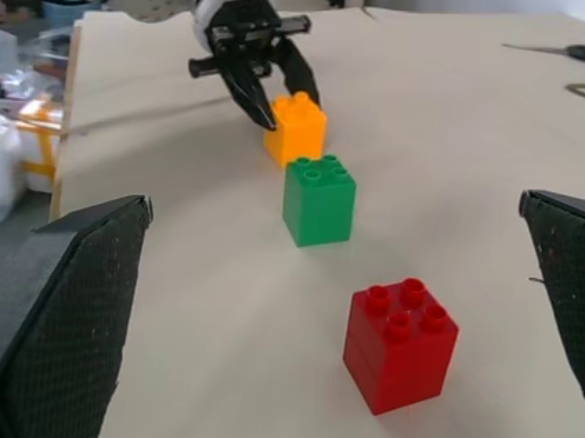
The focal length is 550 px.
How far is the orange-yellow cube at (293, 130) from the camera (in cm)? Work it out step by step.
Real size: about 3.4 cm
Edges: (275, 130), (325, 130)
Size in the image = 325 - 275 = 50 px
Depth = focal length * real size / size in the image = 550 * 3.4 / 50 = 37.4 cm
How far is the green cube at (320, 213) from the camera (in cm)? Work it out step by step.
Real size: about 4.6 cm
Edges: (320, 160), (320, 243)
Size in the image = 243 - 160 = 83 px
Depth = focal length * real size / size in the image = 550 * 4.6 / 83 = 30.5 cm
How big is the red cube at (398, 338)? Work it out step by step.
Real size: about 4.7 cm
Edges: (383, 286), (418, 401)
Size in the image = sqrt((418 - 383)^2 + (401 - 286)^2) = 120 px
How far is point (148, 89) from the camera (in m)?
0.484
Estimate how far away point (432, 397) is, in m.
0.218
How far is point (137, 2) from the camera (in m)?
0.417
